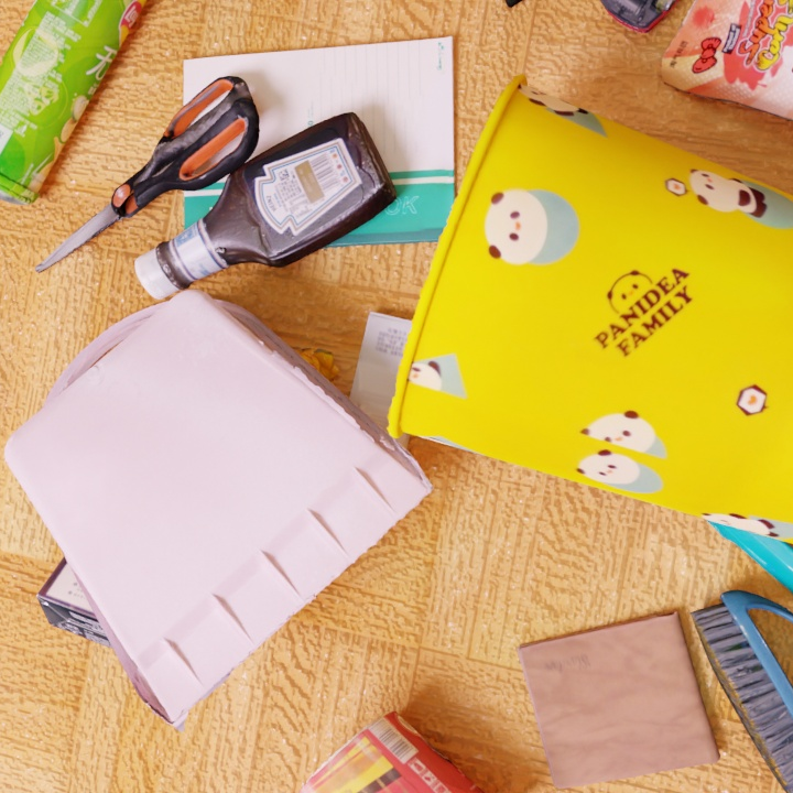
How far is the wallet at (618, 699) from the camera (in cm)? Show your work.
Edges: (535, 720), (698, 684)
Physical size ≈ 11.4 cm
Size in the image = √((698 − 535)² + (720 − 684)²) = 167 px
Focal length ≈ 1010 px
Depth = focal length × physical size ÷ size in the image = 1010 × 11.4 ÷ 167 = 68.9 cm
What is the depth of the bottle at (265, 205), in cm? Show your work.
Edges: (140, 280), (379, 153)
Physical size ≈ 19.6 cm
Size in the image = √((379 − 140)² + (280 − 153)²) = 271 px
Depth = focal length × physical size ÷ size in the image = 1010 × 19.6 ÷ 271 = 73.0 cm
